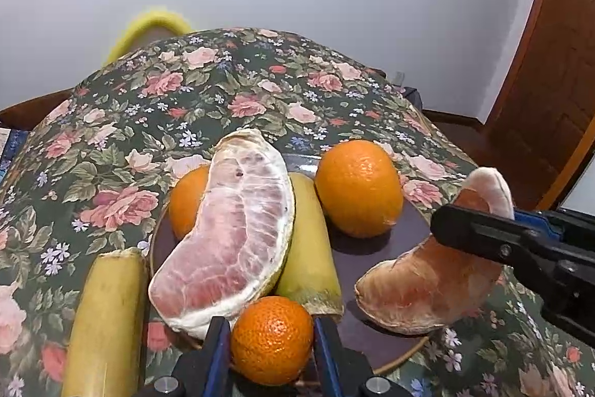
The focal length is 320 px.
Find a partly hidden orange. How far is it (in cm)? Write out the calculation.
Position in the image: (188, 200)
Endpoints: (173, 235), (193, 169)
Span in the image = √((193 - 173)² + (235 - 169)²) = 69 px
Actual span ≈ 4.1 cm
Distance from the camera = focal length · actual span / span in the image = 320 · 4.1 / 69 = 19.0 cm
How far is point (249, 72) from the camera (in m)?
0.41
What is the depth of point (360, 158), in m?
0.19
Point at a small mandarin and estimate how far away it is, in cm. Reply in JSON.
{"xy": [271, 341], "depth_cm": 10.8}
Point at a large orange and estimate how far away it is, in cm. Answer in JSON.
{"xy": [357, 186], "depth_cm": 18.3}
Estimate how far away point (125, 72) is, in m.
0.42
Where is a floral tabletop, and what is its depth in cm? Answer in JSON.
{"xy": [33, 201], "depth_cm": 18.7}
